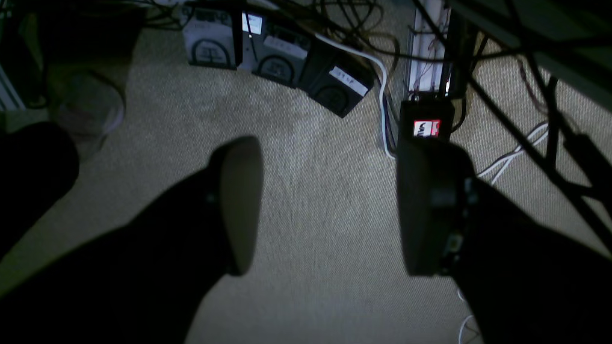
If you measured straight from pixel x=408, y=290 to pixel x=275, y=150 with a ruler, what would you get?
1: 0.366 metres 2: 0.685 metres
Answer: 2
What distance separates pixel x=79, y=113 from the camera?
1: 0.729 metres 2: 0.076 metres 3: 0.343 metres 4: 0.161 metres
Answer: 1
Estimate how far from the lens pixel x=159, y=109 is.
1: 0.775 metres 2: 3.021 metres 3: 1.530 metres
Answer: 1
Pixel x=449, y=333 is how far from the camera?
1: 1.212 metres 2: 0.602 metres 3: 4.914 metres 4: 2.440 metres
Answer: 1
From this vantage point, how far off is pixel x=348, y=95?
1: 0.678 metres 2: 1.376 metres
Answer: 1
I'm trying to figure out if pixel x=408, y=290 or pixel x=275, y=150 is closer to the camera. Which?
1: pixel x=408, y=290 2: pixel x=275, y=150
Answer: 2
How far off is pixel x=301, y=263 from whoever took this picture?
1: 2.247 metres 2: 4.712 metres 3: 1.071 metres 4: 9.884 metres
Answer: 3
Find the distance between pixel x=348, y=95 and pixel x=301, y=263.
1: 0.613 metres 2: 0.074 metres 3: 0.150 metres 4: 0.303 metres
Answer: 1
